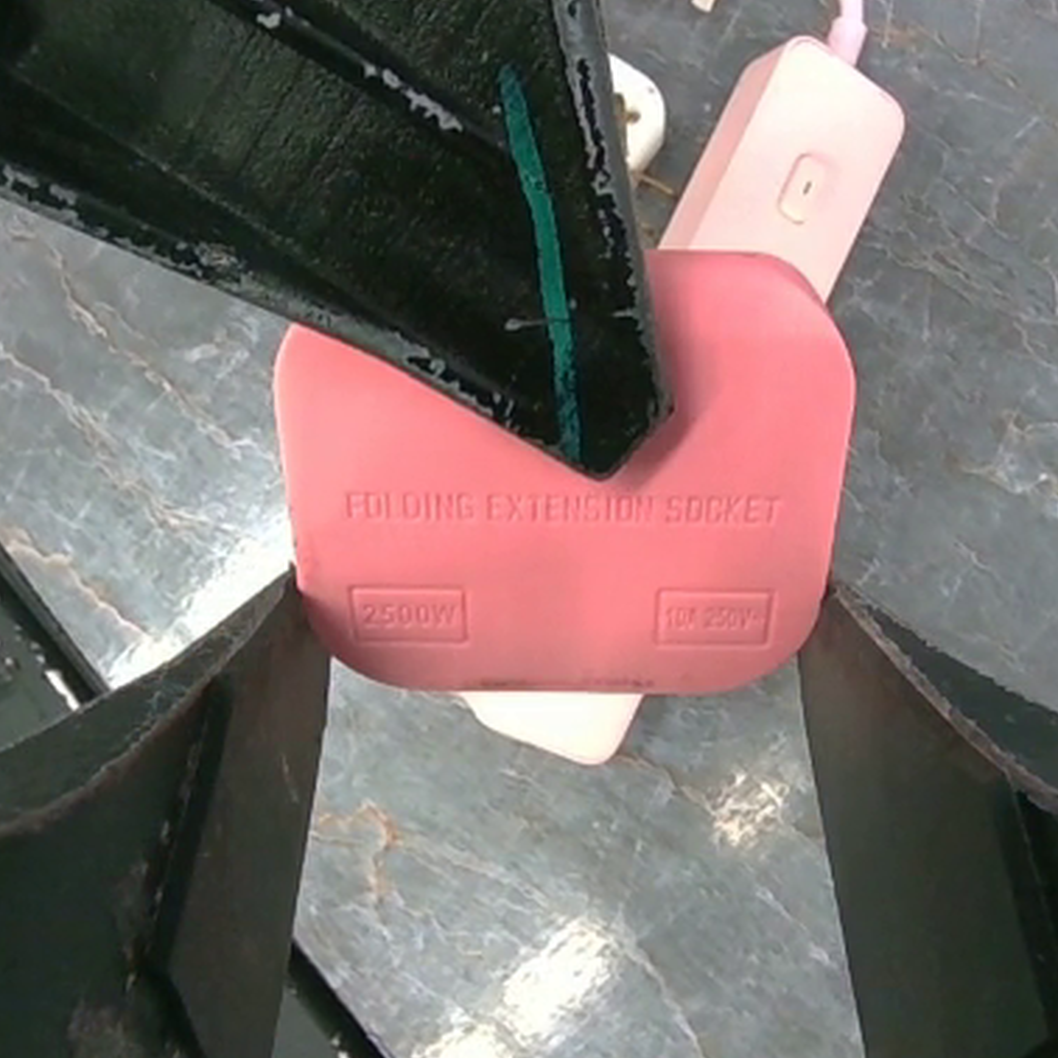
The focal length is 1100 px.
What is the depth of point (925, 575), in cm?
31.2
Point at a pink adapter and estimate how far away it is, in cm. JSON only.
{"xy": [460, 561], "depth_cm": 12.9}
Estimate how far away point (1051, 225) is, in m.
0.32
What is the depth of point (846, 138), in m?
0.30
